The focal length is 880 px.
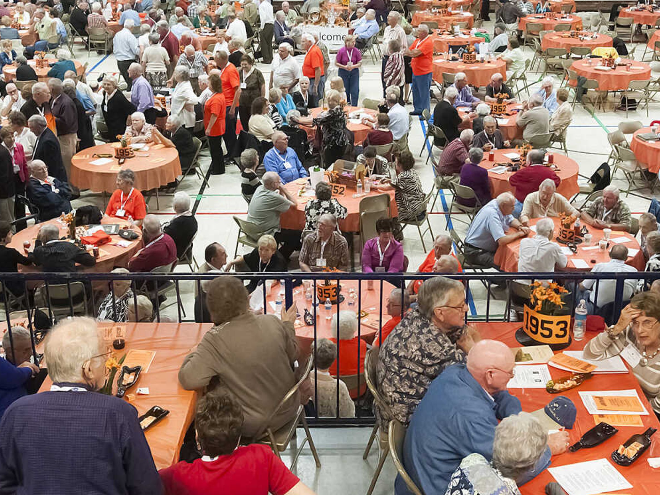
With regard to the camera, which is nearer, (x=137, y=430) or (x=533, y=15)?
(x=137, y=430)

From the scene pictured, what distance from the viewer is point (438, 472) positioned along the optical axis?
12.3 feet

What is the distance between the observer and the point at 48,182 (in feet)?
31.9

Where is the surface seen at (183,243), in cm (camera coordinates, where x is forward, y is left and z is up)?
(844, 140, 4)

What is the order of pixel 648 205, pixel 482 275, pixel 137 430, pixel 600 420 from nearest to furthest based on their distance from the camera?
pixel 137 430
pixel 600 420
pixel 482 275
pixel 648 205

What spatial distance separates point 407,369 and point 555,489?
980mm

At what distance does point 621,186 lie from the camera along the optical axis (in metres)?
12.0

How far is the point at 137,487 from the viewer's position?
3269mm

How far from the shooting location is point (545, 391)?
14.7 ft

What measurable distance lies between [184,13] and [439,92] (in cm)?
943

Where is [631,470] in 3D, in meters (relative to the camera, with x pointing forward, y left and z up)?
(3.87, -1.34, -0.99)

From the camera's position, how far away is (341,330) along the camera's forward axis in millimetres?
6200

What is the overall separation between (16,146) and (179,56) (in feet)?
20.4

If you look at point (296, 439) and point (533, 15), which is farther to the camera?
point (533, 15)

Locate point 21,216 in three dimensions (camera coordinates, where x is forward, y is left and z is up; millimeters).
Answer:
(10311, 3597, 360)

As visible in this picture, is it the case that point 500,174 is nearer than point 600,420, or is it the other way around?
point 600,420

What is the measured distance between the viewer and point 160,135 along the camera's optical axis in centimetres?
1136

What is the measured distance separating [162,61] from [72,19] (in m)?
7.81

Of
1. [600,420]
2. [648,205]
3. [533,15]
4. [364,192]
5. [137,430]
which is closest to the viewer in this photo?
[137,430]

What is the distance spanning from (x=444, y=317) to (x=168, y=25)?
14150 millimetres

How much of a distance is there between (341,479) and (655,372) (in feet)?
5.96

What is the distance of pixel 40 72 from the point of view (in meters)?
14.9

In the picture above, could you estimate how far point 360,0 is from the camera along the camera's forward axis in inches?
943
